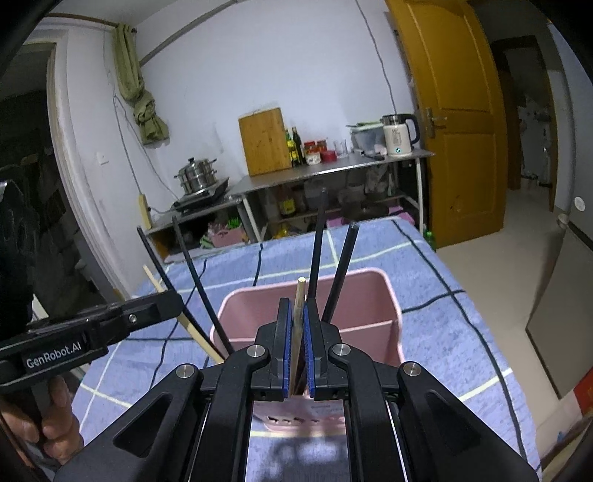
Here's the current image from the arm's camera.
> Quick one: the holder at pixel <370, 276> or point <123, 357>, which is farther out from the camera? Answer in JSON.
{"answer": "point <123, 357>"}
> Where along the depth axis is point <319, 440>, counting from the camera? Report lengths in meters. Answer in JSON.
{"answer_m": 0.177}
> Which of point <401, 184> or point <314, 346> is the shorter distance from the camera? Answer in JSON.
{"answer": "point <314, 346>"}
> Work out how far point <190, 141> is from the camera's viewpoint. Report lengths in meters. Answer in JSON.
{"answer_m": 1.457}
